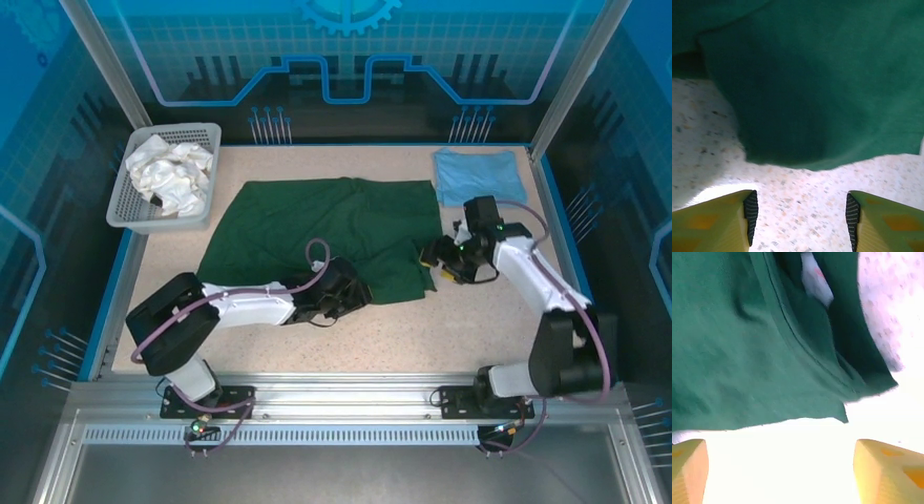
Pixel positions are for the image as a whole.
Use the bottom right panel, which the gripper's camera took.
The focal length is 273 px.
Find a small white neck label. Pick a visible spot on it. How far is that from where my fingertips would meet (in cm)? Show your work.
Where the fingertips would meet: at (780, 452), depth ≈ 9.3 cm
Small white neck label: at (815, 278), depth ≈ 15.9 cm
Forward = object depth − fingertip depth = 15.9 − 9.3 = 6.6 cm
Right of the fingertips ≈ 2.2 cm
Down from the fingertips ≈ -7.7 cm
Distance = √(forward² + right² + down²) = √(6.6² + 2.2² + (-7.7)²) = 10.4 cm
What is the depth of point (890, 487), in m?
0.06
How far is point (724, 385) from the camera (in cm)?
20.4
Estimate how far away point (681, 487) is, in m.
0.07
